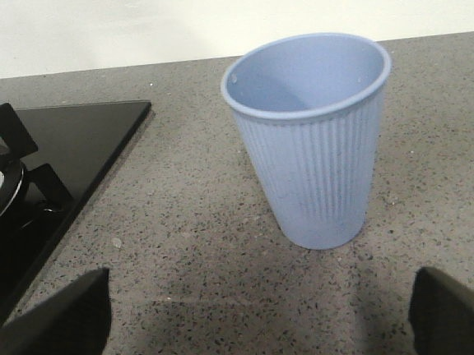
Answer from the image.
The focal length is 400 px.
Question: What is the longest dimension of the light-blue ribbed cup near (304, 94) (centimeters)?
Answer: 11.2 centimeters

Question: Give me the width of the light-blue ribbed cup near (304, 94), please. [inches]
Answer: 2.7 inches

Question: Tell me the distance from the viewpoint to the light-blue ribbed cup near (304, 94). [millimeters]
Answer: 242 millimeters

